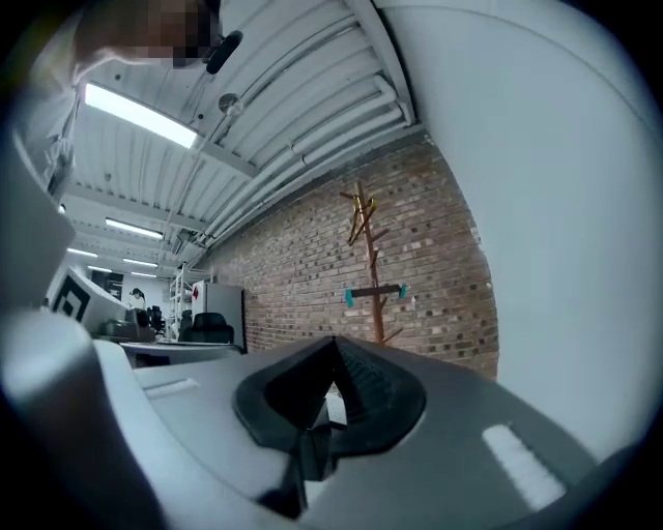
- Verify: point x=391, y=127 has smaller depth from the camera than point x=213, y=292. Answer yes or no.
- yes
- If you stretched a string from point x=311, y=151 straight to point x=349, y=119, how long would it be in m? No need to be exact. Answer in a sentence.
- I get 0.5 m.
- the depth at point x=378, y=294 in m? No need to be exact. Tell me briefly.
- Around 0.6 m.
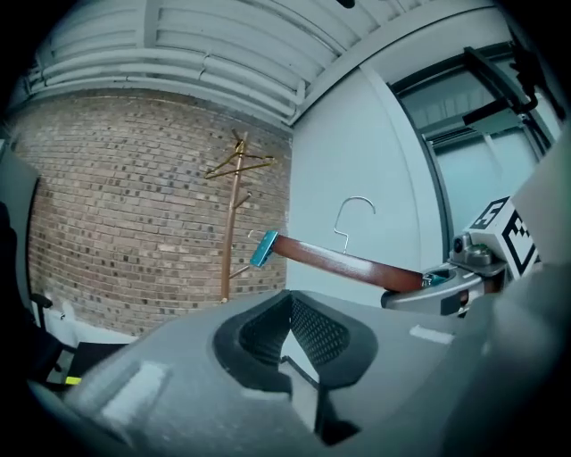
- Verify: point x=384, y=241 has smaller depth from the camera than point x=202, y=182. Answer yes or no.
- yes
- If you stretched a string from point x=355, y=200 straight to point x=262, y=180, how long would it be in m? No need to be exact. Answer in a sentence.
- I get 0.8 m.
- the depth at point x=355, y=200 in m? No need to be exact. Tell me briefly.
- Around 0.7 m.
